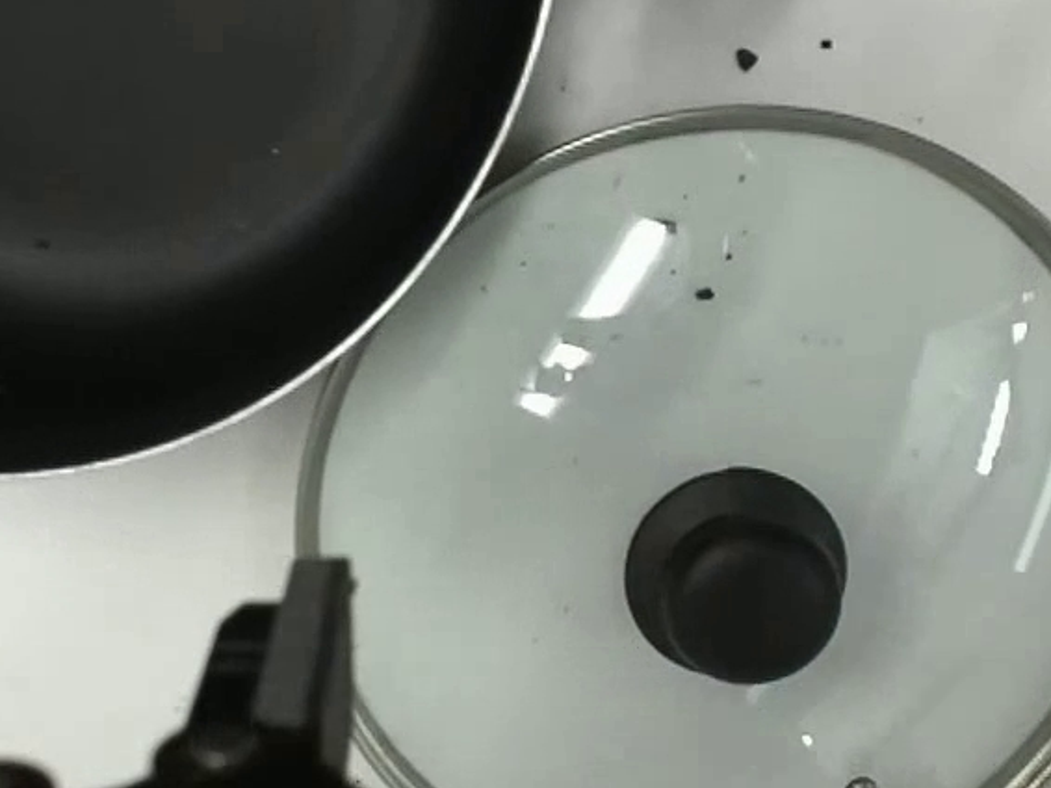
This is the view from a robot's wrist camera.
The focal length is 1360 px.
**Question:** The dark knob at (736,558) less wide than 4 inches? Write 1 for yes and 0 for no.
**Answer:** 1

